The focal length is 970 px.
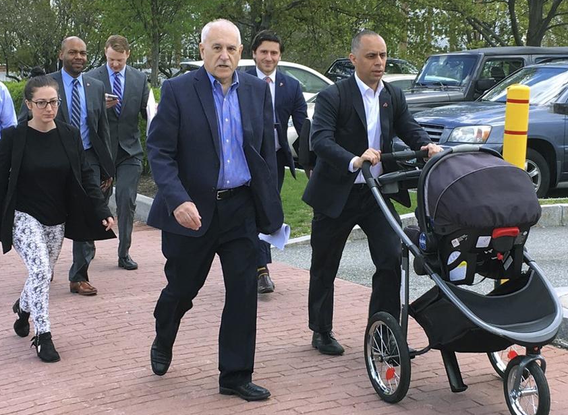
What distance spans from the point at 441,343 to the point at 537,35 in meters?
23.4

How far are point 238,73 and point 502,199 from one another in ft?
5.43

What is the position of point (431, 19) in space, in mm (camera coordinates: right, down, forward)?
(4529, -5773, 29958)

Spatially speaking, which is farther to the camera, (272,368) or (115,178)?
(115,178)

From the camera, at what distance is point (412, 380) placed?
225 inches

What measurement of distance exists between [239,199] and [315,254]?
1051 mm

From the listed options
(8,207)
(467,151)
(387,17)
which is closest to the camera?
(467,151)

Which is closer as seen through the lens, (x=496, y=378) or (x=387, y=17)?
(x=496, y=378)

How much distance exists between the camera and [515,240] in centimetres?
492

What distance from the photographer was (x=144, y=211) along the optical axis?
40.5 ft

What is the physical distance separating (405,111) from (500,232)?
151 centimetres

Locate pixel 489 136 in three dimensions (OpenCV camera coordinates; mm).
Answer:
(2550, -883, 12096)

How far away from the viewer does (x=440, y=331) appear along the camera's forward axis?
5028mm

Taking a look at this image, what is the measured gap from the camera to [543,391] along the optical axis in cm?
466

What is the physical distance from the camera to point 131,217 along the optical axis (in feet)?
30.0

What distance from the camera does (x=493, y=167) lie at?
16.1ft

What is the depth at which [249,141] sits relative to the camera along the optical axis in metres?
5.34

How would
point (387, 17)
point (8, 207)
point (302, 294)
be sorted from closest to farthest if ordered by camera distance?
point (8, 207)
point (302, 294)
point (387, 17)

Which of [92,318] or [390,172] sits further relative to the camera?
[92,318]

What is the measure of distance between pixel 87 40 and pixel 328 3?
951 cm

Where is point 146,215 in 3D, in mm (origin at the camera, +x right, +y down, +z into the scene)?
(-1723, 97, 12191)

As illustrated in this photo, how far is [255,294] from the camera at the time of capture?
5464 mm

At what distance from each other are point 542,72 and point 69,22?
2408 centimetres
